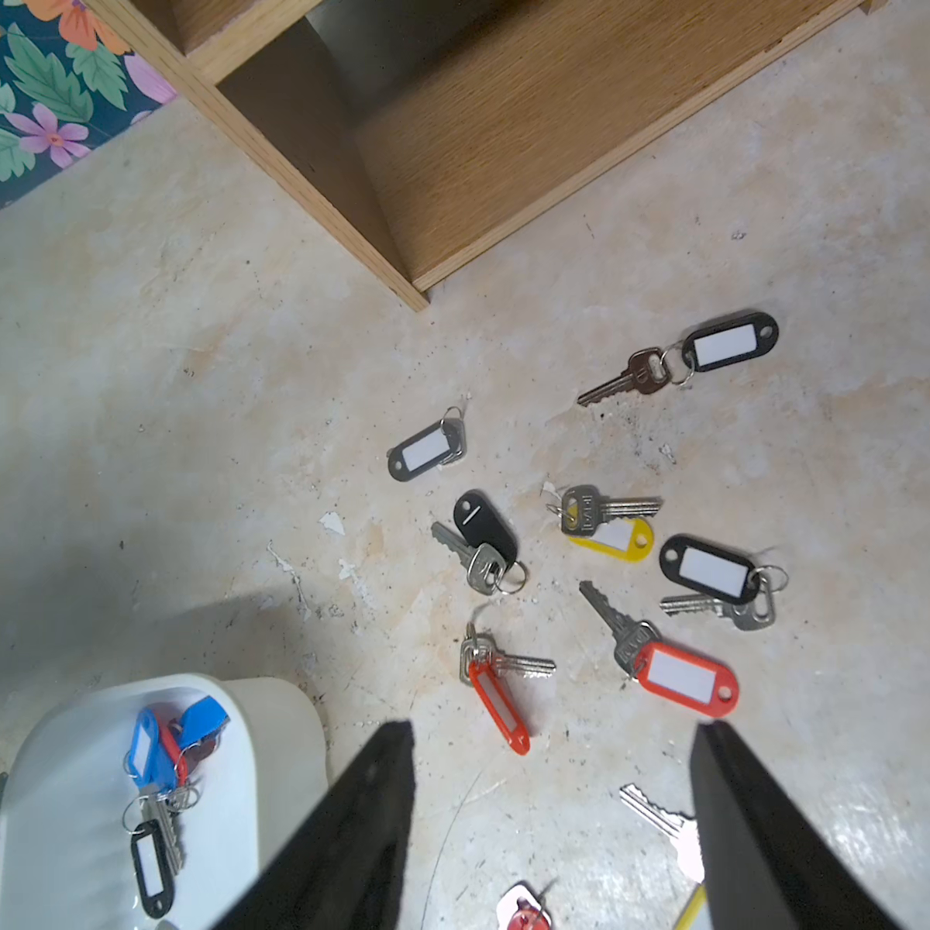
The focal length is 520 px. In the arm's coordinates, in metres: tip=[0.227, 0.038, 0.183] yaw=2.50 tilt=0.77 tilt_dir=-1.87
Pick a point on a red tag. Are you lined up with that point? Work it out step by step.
Red tag: at (697, 683)
Going straight down, the gripper lands at: (649, 657)
Error right in the picture: about 0.021 m
Error up in the picture: about -0.010 m
Picture right, in the arm's axes = (cos(yaw), sin(yaw)) = (cos(2.50), sin(2.50)) = (-0.801, 0.598)
Picture up, in the arm's axes = (-sin(yaw), cos(yaw)) = (-0.598, -0.801)
Move = error right * picture right + error up * picture up = 0.021 * (-0.801, 0.598) + (-0.010) * (-0.598, -0.801) = (-0.011, 0.021) m
New position = tip + move = (0.227, 0.038) + (-0.011, 0.021) = (0.216, 0.059) m
Length of the move = sqrt((-0.011)^2 + 0.021^2) = 0.024 m
Lined up (within 0.02 m)? 0.024 >= 0.02, so no
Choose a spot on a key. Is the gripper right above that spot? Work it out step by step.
Key: at (645, 376)
Going straight down, the gripper lands at: (649, 657)
Error right in the picture: about 0.004 m
Error up in the picture: about 0.138 m
Picture right, in the arm's axes = (cos(yaw), sin(yaw)) = (cos(2.50), sin(2.50)) = (-0.801, 0.598)
Picture up, in the arm's axes = (-sin(yaw), cos(yaw)) = (-0.598, -0.801)
Move = error right * picture right + error up * picture up = 0.004 * (-0.801, 0.598) + 0.138 * (-0.598, -0.801) = (-0.086, -0.108) m
New position = tip + move = (0.227, 0.038) + (-0.086, -0.108) = (0.141, -0.070) m
Length of the move = sqrt((-0.086)^2 + (-0.108)^2) = 0.138 m
Lined up (within 0.02 m)? 0.138 >= 0.02, so no
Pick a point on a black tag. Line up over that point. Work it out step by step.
Black tag: at (475, 514)
Going straight down, the gripper lands at: (649, 657)
Error right in the picture: about -0.094 m
Error up in the picture: about 0.069 m
Picture right, in the arm's axes = (cos(yaw), sin(yaw)) = (cos(2.50), sin(2.50)) = (-0.801, 0.598)
Picture up, in the arm's axes = (-sin(yaw), cos(yaw)) = (-0.598, -0.801)
Move = error right * picture right + error up * picture up = -0.094 * (-0.801, 0.598) + 0.069 * (-0.598, -0.801) = (0.034, -0.111) m
New position = tip + move = (0.227, 0.038) + (0.034, -0.111) = (0.261, -0.073) m
Length of the move = sqrt(0.034^2 + (-0.111)^2) = 0.116 m
Lined up already (within 0.02 m)? 0.116 >= 0.02, so no
